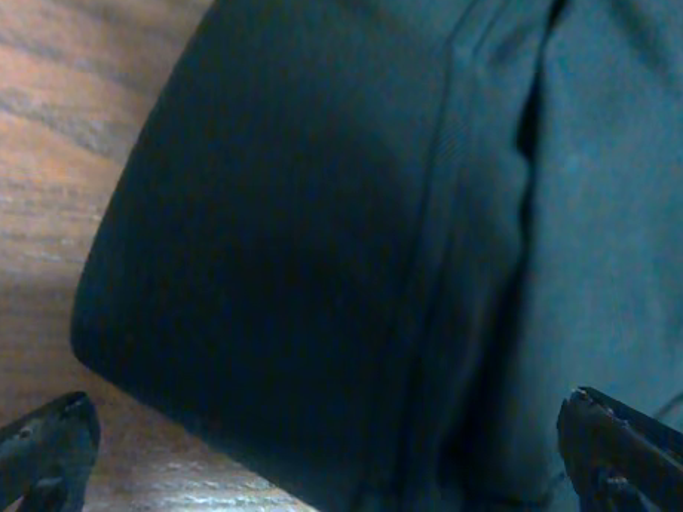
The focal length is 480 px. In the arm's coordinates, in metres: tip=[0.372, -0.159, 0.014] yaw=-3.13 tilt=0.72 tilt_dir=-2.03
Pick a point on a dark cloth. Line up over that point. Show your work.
Dark cloth: pixel (453, 220)
Where the gripper would land: (304, 407)
Error right in the image ≈ 0.040 m
Error up in the image ≈ 0.046 m
Image right, in the arm's axes = (cos(yaw), sin(yaw)) = (cos(-3.13), sin(-3.13)) = (-1.000, -0.012)
Image up, in the arm's axes = (-sin(yaw), cos(yaw)) = (0.012, -1.000)
Move = error right × image right + error up × image up = 0.040 × (-1.000, -0.012) + 0.046 × (0.012, -1.000) = (-0.039, -0.046) m
Goal = tip + move = (0.372, -0.159) + (-0.039, -0.046) = (0.333, -0.205) m
Length of the move = √((-0.039)² + (-0.046)²) = 0.060 m
Lined up before the move (within 0.02 m)? 0.060 ≥ 0.02, so no
